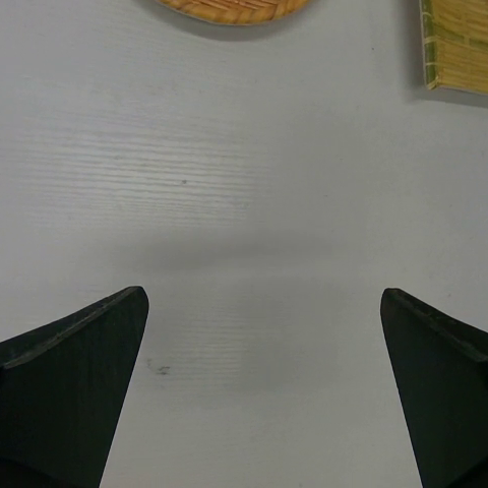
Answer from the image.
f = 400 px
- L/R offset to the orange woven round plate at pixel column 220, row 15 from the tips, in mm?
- Should be 31mm to the left.
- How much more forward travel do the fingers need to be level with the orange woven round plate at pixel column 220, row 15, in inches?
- Roughly 7.1in.
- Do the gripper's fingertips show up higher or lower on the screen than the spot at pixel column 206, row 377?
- In the image, the gripper's fingertips appear higher than the spot at pixel column 206, row 377.
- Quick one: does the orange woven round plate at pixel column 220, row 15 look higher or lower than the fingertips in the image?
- In the image, the orange woven round plate at pixel column 220, row 15 appears higher than the fingertips.
